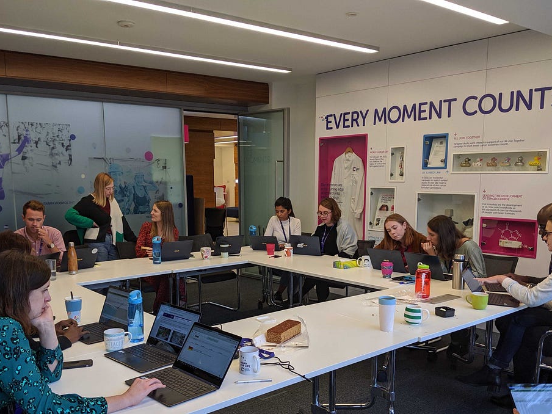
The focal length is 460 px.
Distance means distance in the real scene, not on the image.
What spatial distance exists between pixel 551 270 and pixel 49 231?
437 centimetres

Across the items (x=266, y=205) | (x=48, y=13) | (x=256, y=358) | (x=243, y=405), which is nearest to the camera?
(x=256, y=358)

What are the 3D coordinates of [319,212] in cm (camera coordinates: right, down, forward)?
(51, 6, 538)

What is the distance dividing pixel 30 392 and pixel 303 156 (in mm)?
6021

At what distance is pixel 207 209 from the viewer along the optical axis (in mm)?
9433

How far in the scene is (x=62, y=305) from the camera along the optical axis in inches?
119

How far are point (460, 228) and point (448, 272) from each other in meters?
1.23

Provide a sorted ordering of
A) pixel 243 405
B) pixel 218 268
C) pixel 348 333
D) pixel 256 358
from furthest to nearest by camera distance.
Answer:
1. pixel 218 268
2. pixel 243 405
3. pixel 348 333
4. pixel 256 358

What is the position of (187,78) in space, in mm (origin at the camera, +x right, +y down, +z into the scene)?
(-1189, -1732, 6206)

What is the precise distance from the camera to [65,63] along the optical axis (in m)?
5.32

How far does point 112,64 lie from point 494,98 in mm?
4357

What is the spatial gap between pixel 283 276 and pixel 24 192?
10.8 ft

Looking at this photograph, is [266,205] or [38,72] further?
[266,205]

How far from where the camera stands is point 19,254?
1627mm

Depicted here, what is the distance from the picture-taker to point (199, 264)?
4.39 metres

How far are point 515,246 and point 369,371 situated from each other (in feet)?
6.59

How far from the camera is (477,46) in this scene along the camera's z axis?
15.4ft

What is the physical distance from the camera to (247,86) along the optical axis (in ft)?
22.4

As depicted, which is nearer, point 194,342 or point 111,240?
point 194,342

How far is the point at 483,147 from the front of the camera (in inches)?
185

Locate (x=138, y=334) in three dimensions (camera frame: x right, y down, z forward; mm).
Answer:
(-703, 656, 2363)

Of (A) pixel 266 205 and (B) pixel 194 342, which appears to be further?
(A) pixel 266 205

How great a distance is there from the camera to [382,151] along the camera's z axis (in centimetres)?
566
